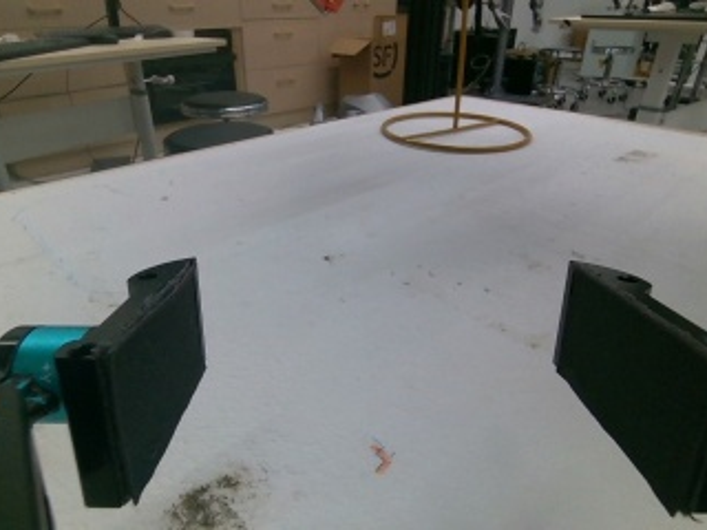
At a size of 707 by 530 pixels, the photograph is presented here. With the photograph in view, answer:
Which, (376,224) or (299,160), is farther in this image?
(299,160)

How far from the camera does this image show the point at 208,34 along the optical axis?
257.4cm

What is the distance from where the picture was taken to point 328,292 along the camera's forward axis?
0.808 ft

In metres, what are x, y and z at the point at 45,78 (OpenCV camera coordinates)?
(-1.343, -0.813, 2.018)

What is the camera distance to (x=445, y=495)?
14.8cm

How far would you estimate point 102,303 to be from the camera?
0.764 ft

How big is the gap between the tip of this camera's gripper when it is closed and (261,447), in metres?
0.081

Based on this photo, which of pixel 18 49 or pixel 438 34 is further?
pixel 438 34

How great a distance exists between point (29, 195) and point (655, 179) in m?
0.502

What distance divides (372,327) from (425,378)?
3.8 centimetres

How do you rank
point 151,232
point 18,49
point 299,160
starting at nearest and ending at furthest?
1. point 151,232
2. point 299,160
3. point 18,49

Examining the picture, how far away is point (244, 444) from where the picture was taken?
16.2cm

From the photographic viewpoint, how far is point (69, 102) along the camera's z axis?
6.927 ft

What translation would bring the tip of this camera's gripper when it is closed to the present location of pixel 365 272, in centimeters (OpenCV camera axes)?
(0.2, -0.3, 15.1)

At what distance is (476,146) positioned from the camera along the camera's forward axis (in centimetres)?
48.4

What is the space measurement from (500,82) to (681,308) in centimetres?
375.0

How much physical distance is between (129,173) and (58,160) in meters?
2.215

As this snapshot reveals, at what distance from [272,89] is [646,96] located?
6.550 feet

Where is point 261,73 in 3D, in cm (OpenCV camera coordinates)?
(-55.5, -115.2, 286.4)

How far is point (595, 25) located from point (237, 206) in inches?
78.04

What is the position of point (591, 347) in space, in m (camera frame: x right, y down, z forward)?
(0.046, 0.016, 0.094)

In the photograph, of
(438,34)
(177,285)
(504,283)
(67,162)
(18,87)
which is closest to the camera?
(177,285)

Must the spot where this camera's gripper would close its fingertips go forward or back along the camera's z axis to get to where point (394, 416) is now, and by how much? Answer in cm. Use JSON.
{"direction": "forward", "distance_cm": 6.1}

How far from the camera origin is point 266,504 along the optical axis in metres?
0.143

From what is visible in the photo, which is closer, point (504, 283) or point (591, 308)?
point (591, 308)

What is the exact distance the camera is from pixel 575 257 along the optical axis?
11.21 inches

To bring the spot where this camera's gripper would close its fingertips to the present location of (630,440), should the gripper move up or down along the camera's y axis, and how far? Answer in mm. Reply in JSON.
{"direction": "down", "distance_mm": 22}
